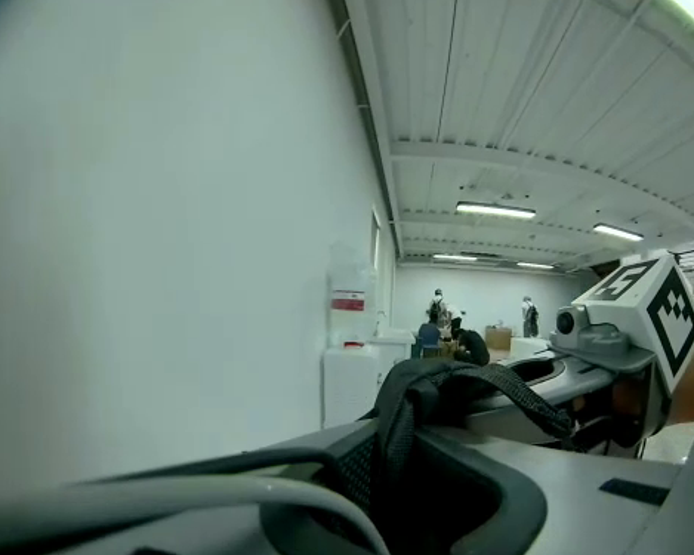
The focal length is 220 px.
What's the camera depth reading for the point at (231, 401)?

~0.52 m

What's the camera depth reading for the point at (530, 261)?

~3.91 m

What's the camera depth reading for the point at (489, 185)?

~2.59 m

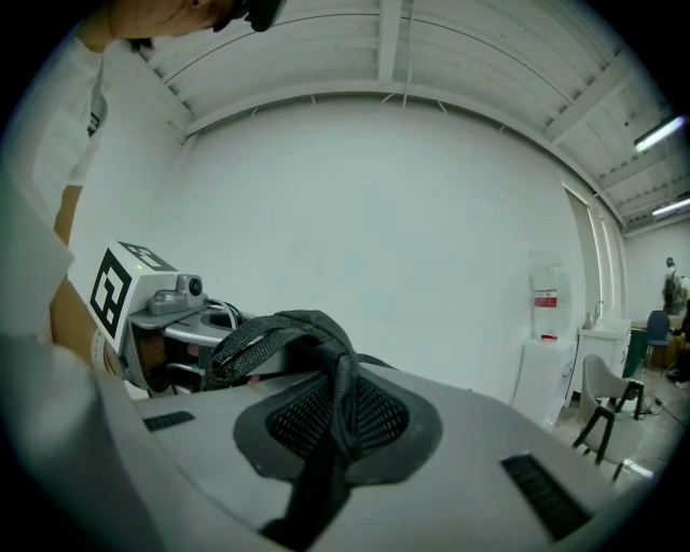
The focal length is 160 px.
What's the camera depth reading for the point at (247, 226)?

~0.78 m

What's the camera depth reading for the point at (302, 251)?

~0.77 m

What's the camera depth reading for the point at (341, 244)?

~0.77 m

